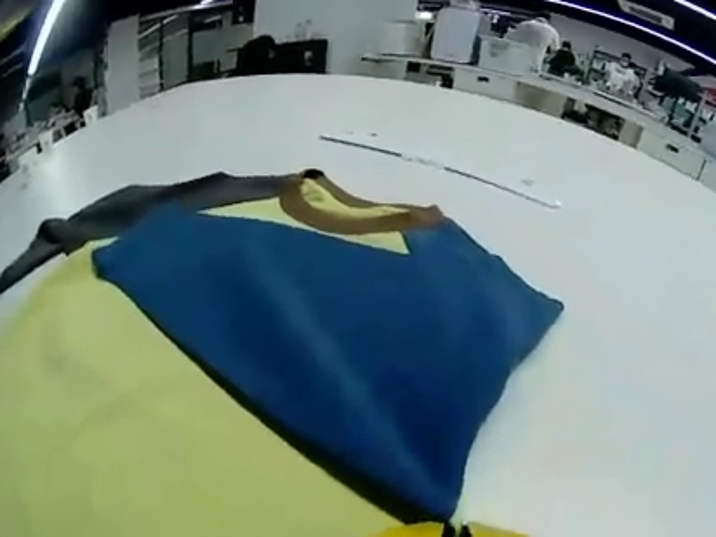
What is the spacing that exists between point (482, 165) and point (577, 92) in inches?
89.53

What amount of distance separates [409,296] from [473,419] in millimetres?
80

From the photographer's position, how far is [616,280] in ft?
0.723

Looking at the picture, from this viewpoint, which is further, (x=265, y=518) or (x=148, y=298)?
(x=148, y=298)

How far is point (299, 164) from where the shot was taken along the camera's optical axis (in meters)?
0.374

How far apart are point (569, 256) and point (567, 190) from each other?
0.159 m

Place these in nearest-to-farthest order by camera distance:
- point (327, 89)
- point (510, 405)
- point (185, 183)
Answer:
point (510, 405)
point (185, 183)
point (327, 89)

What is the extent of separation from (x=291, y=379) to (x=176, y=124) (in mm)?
716

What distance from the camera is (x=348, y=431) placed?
0.127m

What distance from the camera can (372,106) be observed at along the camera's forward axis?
24.92 inches

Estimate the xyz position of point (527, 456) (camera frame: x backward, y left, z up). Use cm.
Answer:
(-12.0, -6.6, -7.4)

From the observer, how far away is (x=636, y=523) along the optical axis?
0.282 ft

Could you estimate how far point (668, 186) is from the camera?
1.536ft

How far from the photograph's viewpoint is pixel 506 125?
0.590 m

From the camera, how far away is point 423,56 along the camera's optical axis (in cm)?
220.7

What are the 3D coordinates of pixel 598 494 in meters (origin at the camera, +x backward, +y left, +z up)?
(-0.101, -0.093, -0.087)

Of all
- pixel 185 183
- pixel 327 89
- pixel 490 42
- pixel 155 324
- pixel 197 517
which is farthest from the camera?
pixel 490 42

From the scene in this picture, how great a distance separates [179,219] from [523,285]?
26.0 centimetres

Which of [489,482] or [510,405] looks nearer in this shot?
[489,482]

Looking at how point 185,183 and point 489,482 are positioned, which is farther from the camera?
point 185,183

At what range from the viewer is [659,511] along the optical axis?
87 millimetres

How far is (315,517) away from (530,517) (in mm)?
79

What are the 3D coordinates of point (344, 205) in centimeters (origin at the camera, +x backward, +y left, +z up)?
(-28.3, 1.1, 4.9)
